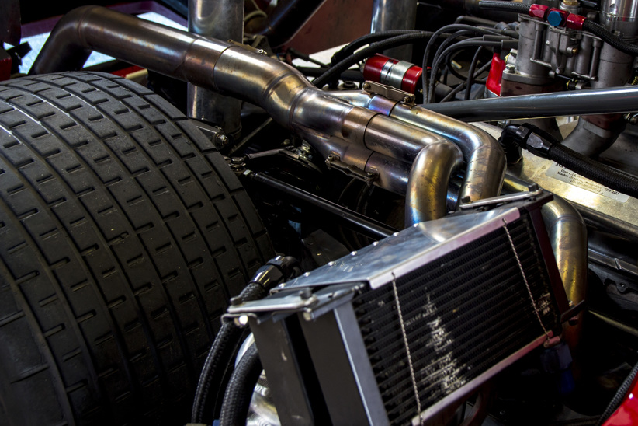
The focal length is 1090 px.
For the red anodized fitting at x=393, y=72, the width is 0.05 m.
Comparing the red anodized fitting at x=393, y=72 and the silver metal plate at x=404, y=249, the more distant object is the red anodized fitting.
The breadth of the exhaust header pipe at x=268, y=96 is about 0.08 m.
The picture puts the black rubber hose at x=606, y=173 at a depth of 1.71 m.
